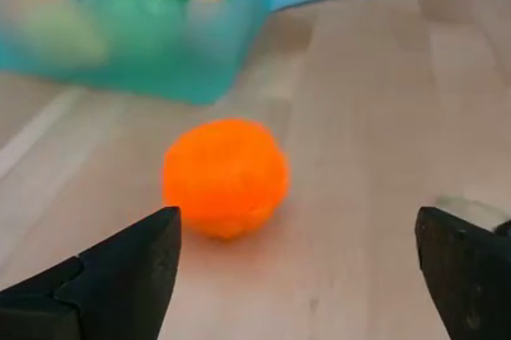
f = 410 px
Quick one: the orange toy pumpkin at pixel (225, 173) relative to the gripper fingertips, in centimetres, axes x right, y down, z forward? (-2.1, -1.3, 4.1)
